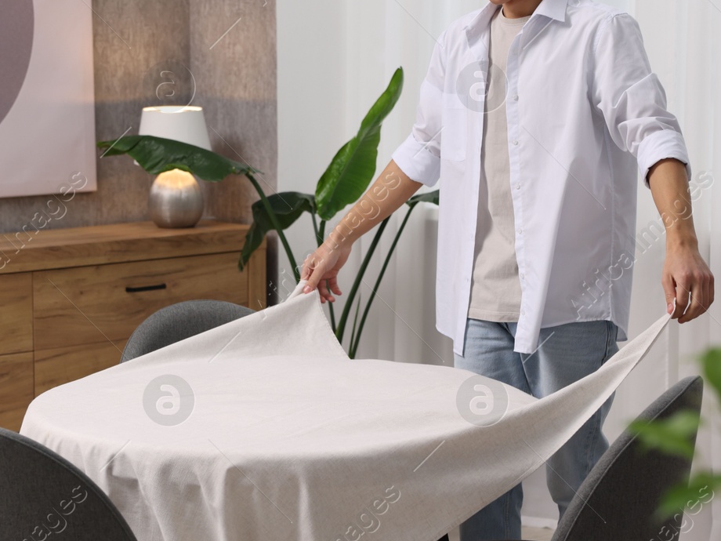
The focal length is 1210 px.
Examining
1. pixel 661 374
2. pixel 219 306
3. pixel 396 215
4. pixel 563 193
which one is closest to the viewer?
pixel 563 193

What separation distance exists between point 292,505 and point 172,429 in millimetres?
274

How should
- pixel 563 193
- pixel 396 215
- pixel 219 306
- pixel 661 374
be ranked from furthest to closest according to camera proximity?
pixel 396 215 > pixel 661 374 > pixel 219 306 > pixel 563 193

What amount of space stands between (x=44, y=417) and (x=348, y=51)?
8.26 feet

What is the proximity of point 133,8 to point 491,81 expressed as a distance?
7.72ft

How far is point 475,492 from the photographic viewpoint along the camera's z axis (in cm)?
202

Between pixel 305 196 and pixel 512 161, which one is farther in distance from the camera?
pixel 305 196

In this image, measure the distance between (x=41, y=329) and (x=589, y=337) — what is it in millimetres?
1990

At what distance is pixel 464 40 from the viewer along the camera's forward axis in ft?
8.99

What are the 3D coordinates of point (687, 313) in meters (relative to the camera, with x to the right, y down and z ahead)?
(0.56, 0.07, 2.10)

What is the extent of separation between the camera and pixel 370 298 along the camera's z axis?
4.12 meters

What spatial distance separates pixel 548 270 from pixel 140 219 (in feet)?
8.28

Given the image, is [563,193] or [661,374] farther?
[661,374]

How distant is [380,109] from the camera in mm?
3812

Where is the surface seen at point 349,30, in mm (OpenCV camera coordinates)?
(-38, -872, 4381)

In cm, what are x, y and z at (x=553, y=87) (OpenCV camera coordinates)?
(41, -39, 258)

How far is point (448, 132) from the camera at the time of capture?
2741mm

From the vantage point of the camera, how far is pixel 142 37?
467 cm

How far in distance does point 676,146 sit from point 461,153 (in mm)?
539

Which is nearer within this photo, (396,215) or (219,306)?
(219,306)

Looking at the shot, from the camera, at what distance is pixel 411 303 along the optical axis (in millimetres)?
4319

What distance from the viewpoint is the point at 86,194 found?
456 centimetres

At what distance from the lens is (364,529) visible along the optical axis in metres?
1.97
